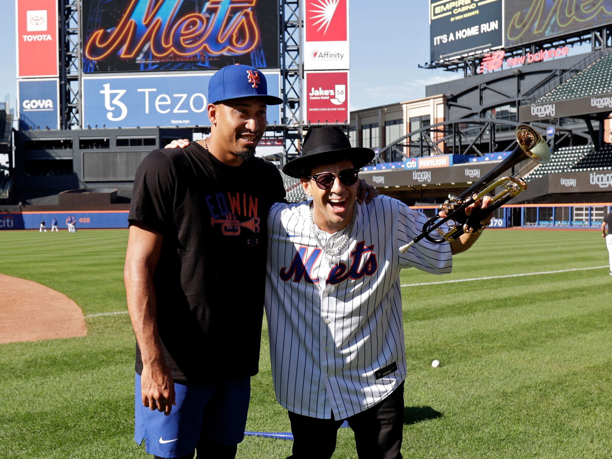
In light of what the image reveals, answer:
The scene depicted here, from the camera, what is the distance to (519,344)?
8.07 meters

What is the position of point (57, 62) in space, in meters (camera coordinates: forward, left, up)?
(58.58, 22.00, 14.74)

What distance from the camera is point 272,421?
5273 millimetres

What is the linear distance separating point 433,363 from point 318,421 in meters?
4.22

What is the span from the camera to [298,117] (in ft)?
192

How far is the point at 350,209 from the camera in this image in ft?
9.48

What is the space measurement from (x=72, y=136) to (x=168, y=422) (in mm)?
59850

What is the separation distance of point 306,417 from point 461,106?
57.2m

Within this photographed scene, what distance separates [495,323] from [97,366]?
5.37 meters

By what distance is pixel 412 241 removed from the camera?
3.15m

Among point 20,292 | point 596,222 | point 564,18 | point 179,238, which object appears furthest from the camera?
point 564,18

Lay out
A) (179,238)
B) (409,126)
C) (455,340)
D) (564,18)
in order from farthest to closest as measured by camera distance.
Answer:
(409,126)
(564,18)
(455,340)
(179,238)

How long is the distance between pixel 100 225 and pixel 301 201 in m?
49.1

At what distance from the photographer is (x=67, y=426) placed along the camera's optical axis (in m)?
4.92

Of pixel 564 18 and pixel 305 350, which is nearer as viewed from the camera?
pixel 305 350

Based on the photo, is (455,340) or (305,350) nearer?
(305,350)

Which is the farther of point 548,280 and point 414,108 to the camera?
point 414,108

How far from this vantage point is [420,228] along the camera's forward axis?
317cm

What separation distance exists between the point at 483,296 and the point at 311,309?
9.40m

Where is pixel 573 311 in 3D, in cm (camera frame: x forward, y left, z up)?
(1047, -397, -124)

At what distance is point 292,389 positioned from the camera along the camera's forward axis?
297 cm

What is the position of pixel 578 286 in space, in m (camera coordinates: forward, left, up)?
(13.36, -5.15, -1.11)

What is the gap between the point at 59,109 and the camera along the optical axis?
5888 centimetres
